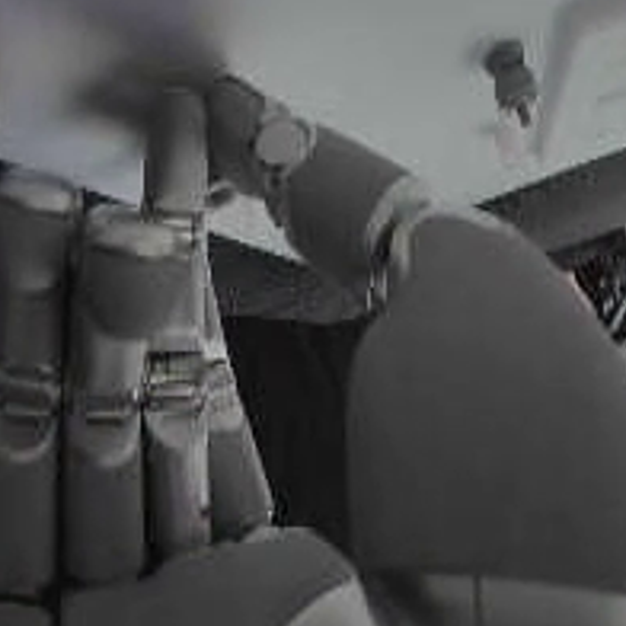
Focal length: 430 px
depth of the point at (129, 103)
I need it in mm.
approx. 104 millimeters
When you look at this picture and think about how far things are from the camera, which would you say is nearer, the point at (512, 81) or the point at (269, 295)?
the point at (512, 81)
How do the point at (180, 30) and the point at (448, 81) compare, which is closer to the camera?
the point at (180, 30)
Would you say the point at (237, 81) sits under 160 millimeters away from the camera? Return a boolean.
true
